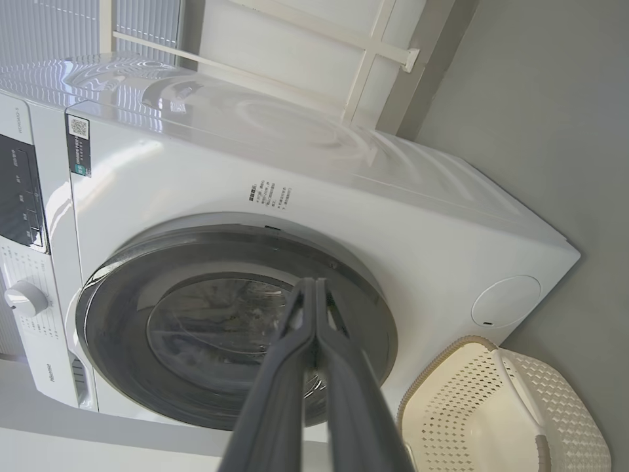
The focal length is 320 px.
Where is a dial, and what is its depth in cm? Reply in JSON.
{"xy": [25, 299], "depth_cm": 43.4}
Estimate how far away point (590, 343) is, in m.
0.410
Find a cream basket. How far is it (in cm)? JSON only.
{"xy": [542, 419], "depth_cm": 33.3}
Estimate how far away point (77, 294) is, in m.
0.430
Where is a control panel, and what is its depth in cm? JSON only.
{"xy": [12, 187], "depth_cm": 35.4}
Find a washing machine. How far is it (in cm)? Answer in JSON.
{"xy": [344, 216], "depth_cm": 38.3}
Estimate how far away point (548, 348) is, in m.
0.459
